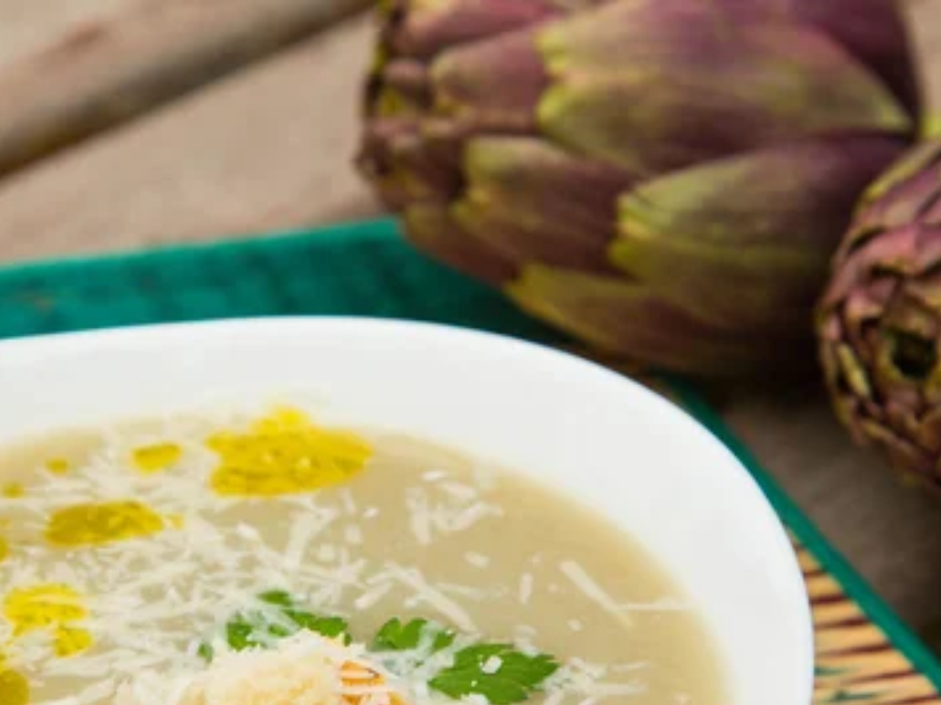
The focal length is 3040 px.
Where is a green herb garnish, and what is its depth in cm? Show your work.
Position in the image: (494, 674)
Opposite edges: (430, 679), (555, 669)
Span in pixels = √((555 − 430)² + (679 − 669)²) = 125 px
Real span ≈ 1.9 cm
Depth = focal length × real span ÷ span in pixels = 3040 × 1.9 ÷ 125 = 46.2 cm
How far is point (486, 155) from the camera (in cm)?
60.8
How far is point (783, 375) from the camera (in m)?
0.63
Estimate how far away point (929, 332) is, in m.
0.55
